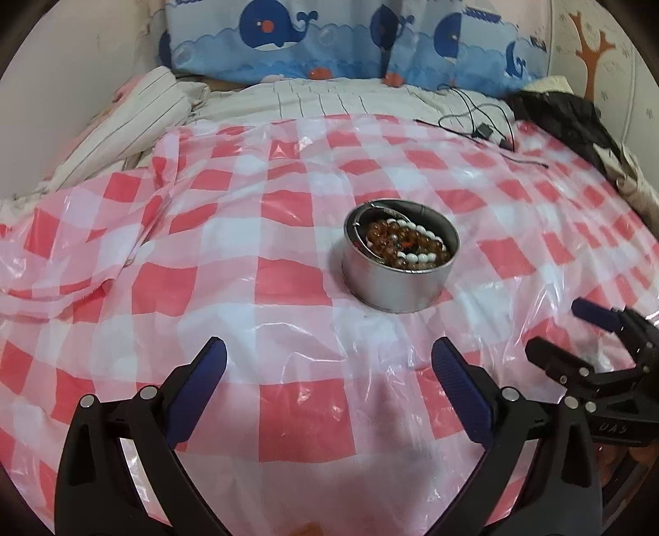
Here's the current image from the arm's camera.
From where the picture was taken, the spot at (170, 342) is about 0.150m away.
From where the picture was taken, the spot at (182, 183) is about 0.317m away.
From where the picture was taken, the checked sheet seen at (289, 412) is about 0.137m away.
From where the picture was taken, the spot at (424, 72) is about 0.637m away.
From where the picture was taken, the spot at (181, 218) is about 0.254m away.
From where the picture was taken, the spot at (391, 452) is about 0.118m away.
